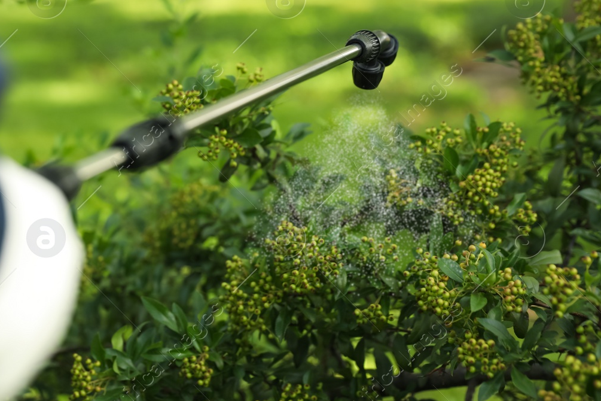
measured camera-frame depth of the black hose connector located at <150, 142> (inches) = 32
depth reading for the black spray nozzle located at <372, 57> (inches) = 40
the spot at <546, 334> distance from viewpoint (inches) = 39
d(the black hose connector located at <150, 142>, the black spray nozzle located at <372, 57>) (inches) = 10
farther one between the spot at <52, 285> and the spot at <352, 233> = spot at <352, 233>
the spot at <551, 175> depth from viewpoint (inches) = 47
